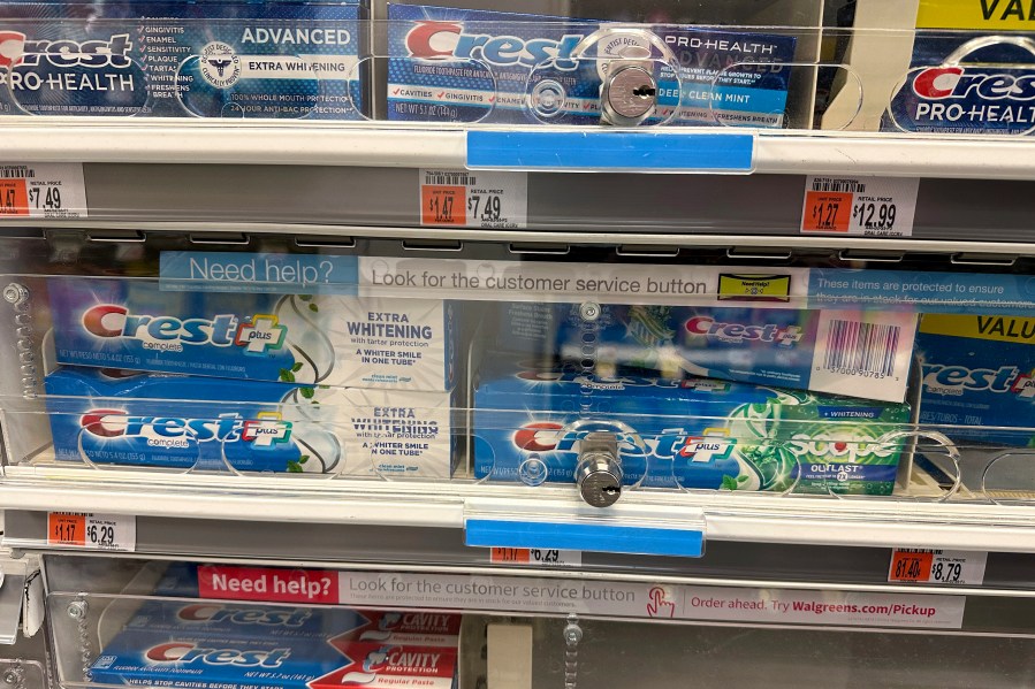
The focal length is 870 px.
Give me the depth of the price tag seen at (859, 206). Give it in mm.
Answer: That's 370 millimeters.
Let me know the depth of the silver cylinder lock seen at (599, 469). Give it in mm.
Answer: Approximately 398 millimeters.
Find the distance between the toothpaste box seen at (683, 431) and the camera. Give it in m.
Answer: Looks like 0.426 meters.
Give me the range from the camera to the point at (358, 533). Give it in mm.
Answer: It's about 421 millimeters away.
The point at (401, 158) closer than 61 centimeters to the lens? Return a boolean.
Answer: True
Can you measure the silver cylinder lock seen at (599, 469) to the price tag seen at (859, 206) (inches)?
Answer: The distance is about 6.4 inches.
